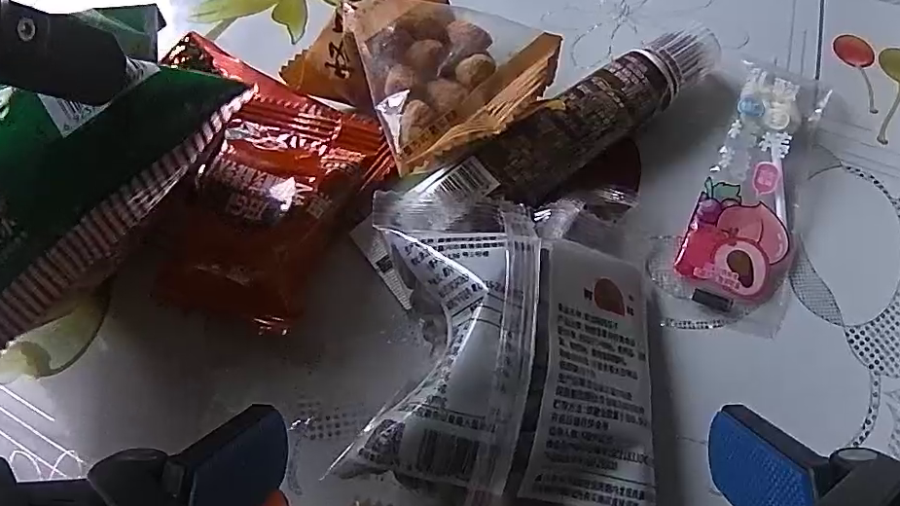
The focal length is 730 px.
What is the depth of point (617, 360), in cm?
18.2
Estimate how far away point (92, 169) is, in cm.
16.3
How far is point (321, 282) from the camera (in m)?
0.213
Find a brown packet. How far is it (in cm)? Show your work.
Position in the image: (450, 74)
Opposite edges: (369, 89), (525, 27)
Span in pixels = √((525 − 369)² + (89 − 27)²) = 168 px
Actual span ≈ 5.1 cm
Depth = focal length × actual span / span in pixels = 730 × 5.1 / 168 = 22.2 cm
